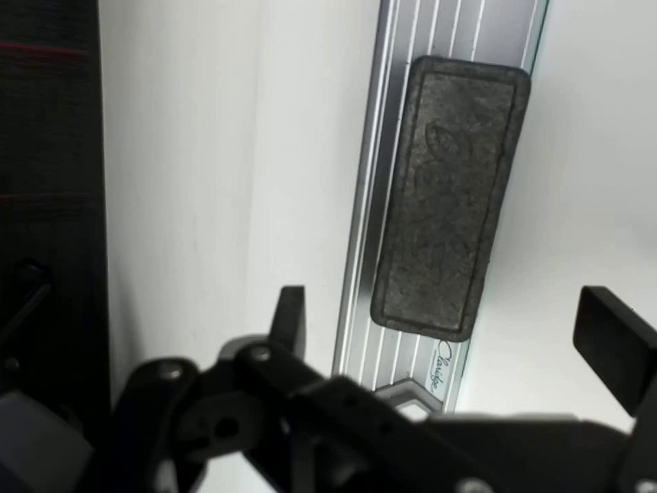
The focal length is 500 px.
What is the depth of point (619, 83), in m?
0.199
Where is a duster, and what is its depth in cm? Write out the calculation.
Position in the image: (451, 192)
Edge pixels: (425, 336), (473, 62)
Size in the image = √((473 - 425)² + (336 - 62)²) = 278 px
Real size ≈ 11.8 cm
Depth = focal length × real size / size in the image = 500 × 11.8 / 278 = 21.2 cm
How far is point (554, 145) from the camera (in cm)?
22.4
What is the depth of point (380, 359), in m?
0.260
